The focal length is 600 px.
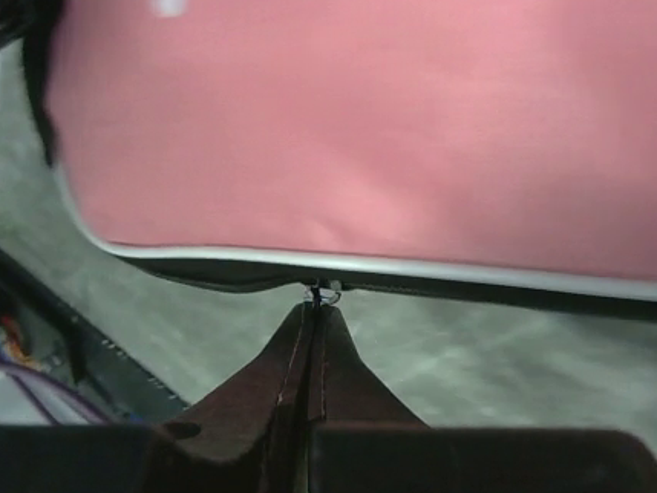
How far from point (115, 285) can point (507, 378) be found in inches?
7.92

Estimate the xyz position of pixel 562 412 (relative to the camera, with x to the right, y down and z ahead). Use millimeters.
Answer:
(65, 46, 167)

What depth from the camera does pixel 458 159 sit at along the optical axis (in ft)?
0.354

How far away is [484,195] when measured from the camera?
0.108m

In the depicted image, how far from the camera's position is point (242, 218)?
133mm

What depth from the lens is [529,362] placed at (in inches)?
6.47

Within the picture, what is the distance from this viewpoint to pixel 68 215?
0.945 feet

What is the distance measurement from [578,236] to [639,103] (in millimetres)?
24

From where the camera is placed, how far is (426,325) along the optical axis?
18.1 centimetres

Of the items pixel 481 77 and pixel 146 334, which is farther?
pixel 146 334

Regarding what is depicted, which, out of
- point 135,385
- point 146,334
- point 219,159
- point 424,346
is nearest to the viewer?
point 219,159

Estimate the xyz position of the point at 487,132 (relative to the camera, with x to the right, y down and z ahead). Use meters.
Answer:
(0.028, -0.020, 0.105)

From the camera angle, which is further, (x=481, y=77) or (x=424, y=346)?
(x=424, y=346)

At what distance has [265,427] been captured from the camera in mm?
75

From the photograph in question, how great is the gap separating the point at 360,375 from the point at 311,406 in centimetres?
1.4

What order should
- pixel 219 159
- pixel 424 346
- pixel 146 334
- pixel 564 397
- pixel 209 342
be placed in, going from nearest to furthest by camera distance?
1. pixel 219 159
2. pixel 564 397
3. pixel 424 346
4. pixel 209 342
5. pixel 146 334

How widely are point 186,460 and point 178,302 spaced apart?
0.772 feet

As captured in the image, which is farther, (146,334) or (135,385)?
(135,385)

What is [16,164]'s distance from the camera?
0.960ft

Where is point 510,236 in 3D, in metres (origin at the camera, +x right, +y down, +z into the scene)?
(0.033, -0.002, 0.109)

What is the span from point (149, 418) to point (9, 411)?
259mm

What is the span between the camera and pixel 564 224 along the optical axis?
106mm

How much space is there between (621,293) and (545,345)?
5.5 cm
